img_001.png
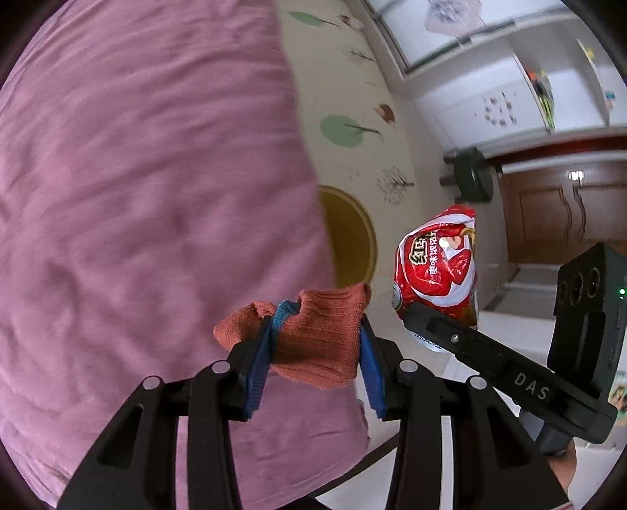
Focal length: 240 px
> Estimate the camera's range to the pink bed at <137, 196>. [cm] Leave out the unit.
14.4
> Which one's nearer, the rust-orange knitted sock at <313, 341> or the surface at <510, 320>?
rust-orange knitted sock at <313, 341>
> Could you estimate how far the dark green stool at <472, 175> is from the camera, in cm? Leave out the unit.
101.8
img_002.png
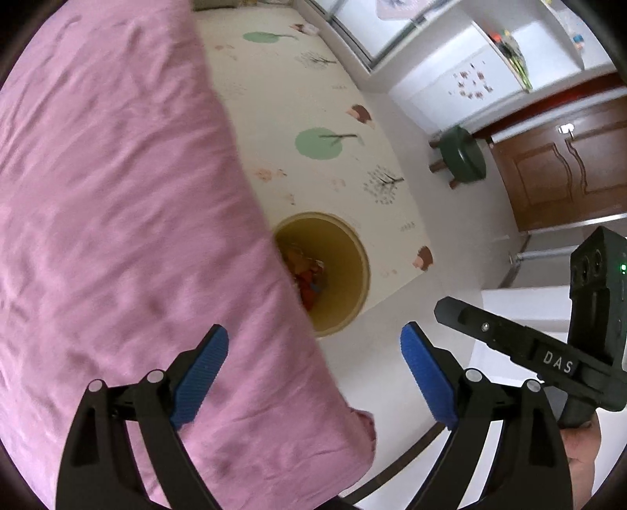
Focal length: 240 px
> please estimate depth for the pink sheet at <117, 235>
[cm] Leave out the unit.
17.8
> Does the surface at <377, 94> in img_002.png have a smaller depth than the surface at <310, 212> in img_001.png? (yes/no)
No
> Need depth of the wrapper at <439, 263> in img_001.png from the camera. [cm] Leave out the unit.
13.0
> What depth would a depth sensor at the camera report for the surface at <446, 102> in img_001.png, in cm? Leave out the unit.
96.8
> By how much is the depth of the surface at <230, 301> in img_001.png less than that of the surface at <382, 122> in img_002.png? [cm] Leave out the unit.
88.8
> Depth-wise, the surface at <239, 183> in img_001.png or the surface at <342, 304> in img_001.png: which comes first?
surface at <342, 304> in img_001.png
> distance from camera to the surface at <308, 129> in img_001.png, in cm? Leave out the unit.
79.2
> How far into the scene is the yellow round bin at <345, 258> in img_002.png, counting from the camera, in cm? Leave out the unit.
65.2
